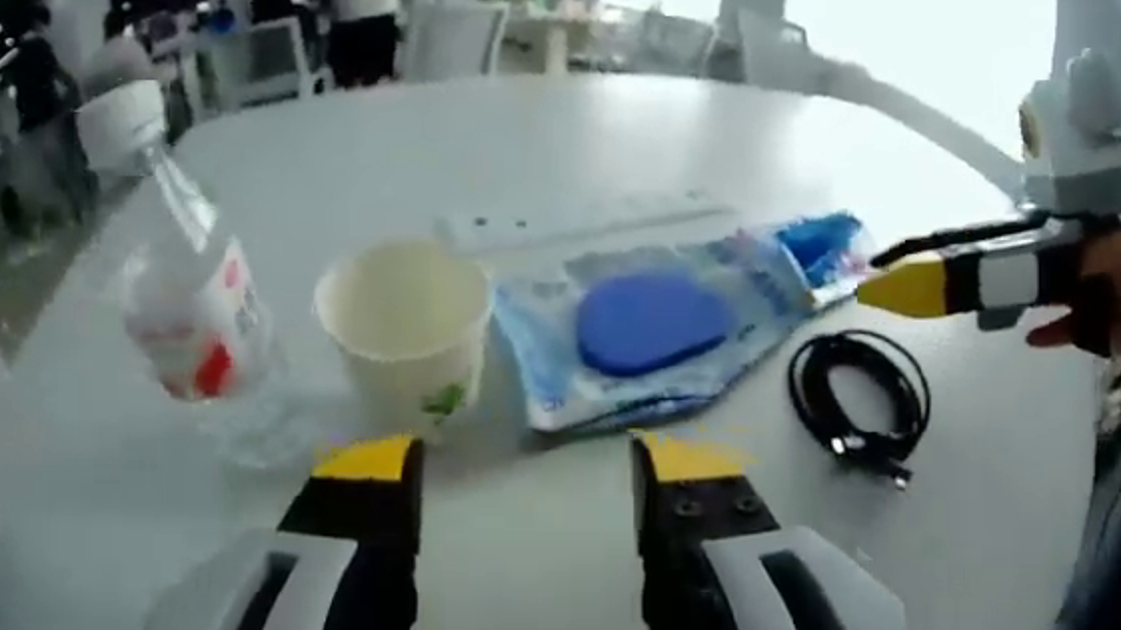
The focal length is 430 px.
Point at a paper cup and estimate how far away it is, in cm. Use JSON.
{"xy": [406, 307], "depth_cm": 18.1}
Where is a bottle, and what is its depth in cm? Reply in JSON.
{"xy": [170, 263], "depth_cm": 10.1}
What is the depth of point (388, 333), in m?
0.179
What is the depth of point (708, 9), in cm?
255.7
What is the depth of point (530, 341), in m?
0.237
